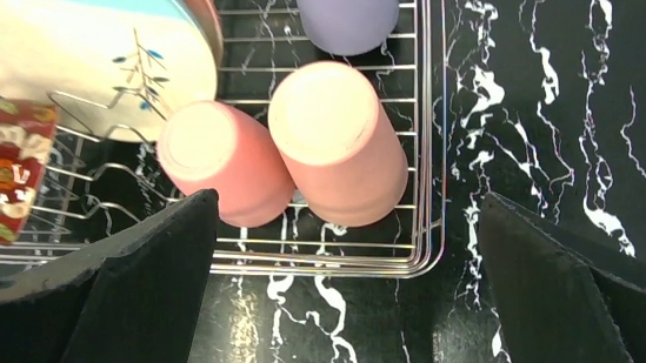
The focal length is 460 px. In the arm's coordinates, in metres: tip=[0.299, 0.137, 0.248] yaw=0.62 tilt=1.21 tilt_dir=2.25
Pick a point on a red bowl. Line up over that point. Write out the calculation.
Red bowl: pixel (10, 132)
Spot straight below the gripper: (394, 263)
Offset right in the picture ≈ -0.254 m
Offset up in the picture ≈ 0.083 m
Picture right, in the arm's axes = (cos(yaw), sin(yaw)) = (cos(0.62), sin(0.62)) = (0.814, 0.581)
Picture up, in the arm's axes = (-sin(yaw), cos(yaw)) = (-0.581, 0.814)
Move = offset right · picture right + offset up · picture up = -0.254 · (0.814, 0.581) + 0.083 · (-0.581, 0.814) = (-0.255, -0.080) m
Goal = tip + move = (0.299, 0.137) + (-0.255, -0.080) = (0.044, 0.057) m
Distance to move = √((-0.255)² + (-0.080)²) = 0.267 m
Already lined up (within 0.02 m)? 0.267 ≥ 0.02, so no
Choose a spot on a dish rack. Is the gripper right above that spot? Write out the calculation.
Dish rack: pixel (104, 185)
Spot straight below the gripper: (394, 263)
Offset right in the picture ≈ -0.265 m
Offset up in the picture ≈ 0.075 m
Picture right, in the arm's axes = (cos(yaw), sin(yaw)) = (cos(0.62), sin(0.62)) = (0.814, 0.581)
Picture up, in the arm's axes = (-sin(yaw), cos(yaw)) = (-0.581, 0.814)
Move = offset right · picture right + offset up · picture up = -0.265 · (0.814, 0.581) + 0.075 · (-0.581, 0.814) = (-0.259, -0.093) m
Goal = tip + move = (0.299, 0.137) + (-0.259, -0.093) = (0.040, 0.044) m
Distance to move = √((-0.259)² + (-0.093)²) = 0.275 m
Lined up (within 0.02 m)? 0.275 ≥ 0.02, so no
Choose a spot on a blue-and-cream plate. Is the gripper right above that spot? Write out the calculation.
Blue-and-cream plate: pixel (70, 15)
Spot straight below the gripper: (394, 263)
Offset right in the picture ≈ -0.206 m
Offset up in the picture ≈ 0.157 m
Picture right, in the arm's axes = (cos(yaw), sin(yaw)) = (cos(0.62), sin(0.62)) = (0.814, 0.581)
Picture up, in the arm's axes = (-sin(yaw), cos(yaw)) = (-0.581, 0.814)
Move = offset right · picture right + offset up · picture up = -0.206 · (0.814, 0.581) + 0.157 · (-0.581, 0.814) = (-0.259, 0.008) m
Goal = tip + move = (0.299, 0.137) + (-0.259, 0.008) = (0.040, 0.145) m
Distance to move = √((-0.259)² + 0.008²) = 0.259 m
Lined up (within 0.02 m)? 0.259 ≥ 0.02, so no
